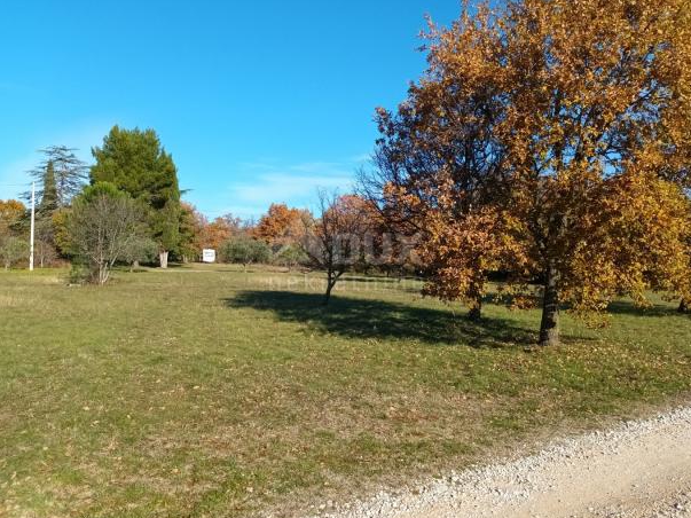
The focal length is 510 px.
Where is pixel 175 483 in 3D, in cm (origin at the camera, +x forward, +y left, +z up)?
(494, 165, -218)

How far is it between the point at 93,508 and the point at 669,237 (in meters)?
10.0

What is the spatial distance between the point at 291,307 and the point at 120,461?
15946 mm

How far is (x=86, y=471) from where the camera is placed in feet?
16.9

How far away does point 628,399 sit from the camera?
7.95 m

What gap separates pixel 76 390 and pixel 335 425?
4451 mm

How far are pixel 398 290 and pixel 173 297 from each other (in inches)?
562

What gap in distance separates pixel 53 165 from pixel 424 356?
242ft

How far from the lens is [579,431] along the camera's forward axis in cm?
648

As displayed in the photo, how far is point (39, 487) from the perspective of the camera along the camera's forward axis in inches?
187

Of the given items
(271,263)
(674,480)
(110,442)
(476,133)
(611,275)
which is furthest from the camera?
(271,263)

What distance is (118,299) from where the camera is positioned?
23.0 meters

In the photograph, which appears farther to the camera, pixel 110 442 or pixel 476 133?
pixel 476 133

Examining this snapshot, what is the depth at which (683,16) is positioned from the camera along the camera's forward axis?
10.6 meters

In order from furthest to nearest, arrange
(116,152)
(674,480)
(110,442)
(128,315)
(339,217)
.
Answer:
(116,152)
(339,217)
(128,315)
(110,442)
(674,480)

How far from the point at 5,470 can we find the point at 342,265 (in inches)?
743

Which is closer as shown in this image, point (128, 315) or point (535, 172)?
point (535, 172)

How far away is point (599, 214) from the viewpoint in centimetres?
946

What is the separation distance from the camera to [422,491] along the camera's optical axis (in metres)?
4.76

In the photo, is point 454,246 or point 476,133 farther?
point 476,133

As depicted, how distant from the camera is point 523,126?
416 inches

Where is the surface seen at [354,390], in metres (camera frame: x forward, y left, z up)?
(8.54, -0.16, -2.21)

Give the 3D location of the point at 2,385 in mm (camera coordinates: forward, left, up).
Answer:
(8394, 5673, -2096)
